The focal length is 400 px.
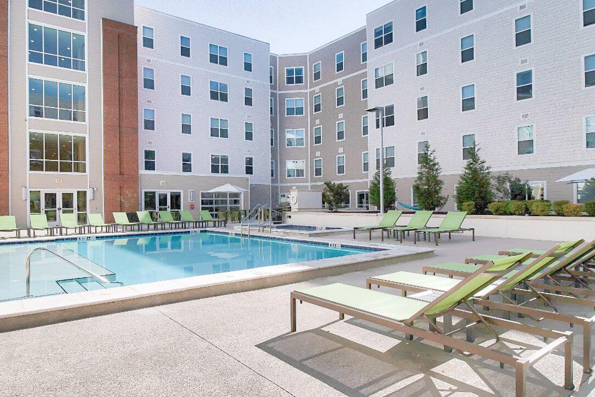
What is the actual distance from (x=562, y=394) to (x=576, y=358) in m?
0.84

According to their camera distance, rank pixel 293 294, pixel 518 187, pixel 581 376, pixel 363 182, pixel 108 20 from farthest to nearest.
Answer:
pixel 363 182
pixel 108 20
pixel 518 187
pixel 293 294
pixel 581 376

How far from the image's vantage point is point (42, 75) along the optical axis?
20.1 meters

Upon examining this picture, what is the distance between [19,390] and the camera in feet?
9.39

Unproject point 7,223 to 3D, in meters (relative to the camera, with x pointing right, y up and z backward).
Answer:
(-12.07, -1.02, -15.92)

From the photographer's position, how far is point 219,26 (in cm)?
2906

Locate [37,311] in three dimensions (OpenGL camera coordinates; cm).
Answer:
(-301, -130, -442)

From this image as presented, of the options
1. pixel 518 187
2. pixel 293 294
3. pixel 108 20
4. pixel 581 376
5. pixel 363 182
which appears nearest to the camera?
pixel 581 376

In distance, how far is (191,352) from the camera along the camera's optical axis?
3.66 metres

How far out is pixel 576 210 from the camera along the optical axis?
14.2 m

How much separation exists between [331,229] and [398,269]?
1050cm

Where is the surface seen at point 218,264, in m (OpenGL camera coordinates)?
(-2.12, -1.76, -10.51)

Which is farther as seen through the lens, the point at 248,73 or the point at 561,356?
the point at 248,73

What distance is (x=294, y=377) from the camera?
3.12m

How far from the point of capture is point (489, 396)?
2.87 metres

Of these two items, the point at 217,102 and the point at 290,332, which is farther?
the point at 217,102

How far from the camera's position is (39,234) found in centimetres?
1713

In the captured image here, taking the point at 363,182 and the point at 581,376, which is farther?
the point at 363,182

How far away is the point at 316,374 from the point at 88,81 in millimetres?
22996

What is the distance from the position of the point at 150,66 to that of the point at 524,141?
2181 centimetres

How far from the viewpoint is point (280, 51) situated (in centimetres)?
3415

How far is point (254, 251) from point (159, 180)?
14.7 metres

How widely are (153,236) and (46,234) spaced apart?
15.7ft
